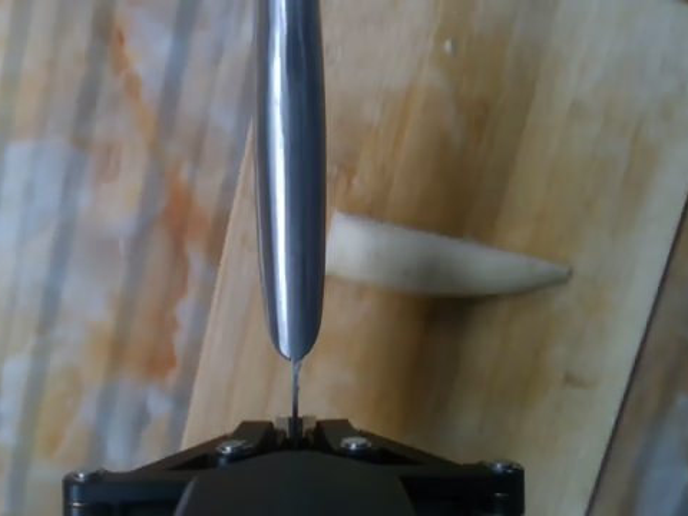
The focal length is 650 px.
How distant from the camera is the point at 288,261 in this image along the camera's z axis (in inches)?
5.88

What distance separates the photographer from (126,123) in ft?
1.103

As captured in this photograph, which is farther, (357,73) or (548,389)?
(548,389)

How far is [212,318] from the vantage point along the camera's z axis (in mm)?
346

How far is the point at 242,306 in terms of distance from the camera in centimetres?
34.5

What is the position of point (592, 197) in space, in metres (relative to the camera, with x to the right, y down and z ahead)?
(0.132, -0.033, 0.355)

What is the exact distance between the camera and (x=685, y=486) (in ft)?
1.365

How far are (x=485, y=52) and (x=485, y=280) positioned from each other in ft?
0.380

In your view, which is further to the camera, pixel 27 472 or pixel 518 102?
pixel 27 472

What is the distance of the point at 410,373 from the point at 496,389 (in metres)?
0.050

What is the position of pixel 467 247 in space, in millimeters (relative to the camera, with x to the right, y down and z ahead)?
(62, -5, 330)

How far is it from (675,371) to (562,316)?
92 millimetres

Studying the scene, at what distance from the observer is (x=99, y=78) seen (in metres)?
0.330

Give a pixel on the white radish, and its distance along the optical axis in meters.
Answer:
[439,264], 0.326 meters

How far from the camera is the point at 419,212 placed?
346mm

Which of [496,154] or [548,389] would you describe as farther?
[548,389]

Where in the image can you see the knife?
(290,171)

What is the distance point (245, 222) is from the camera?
33.8 cm

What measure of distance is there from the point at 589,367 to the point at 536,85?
0.159 m
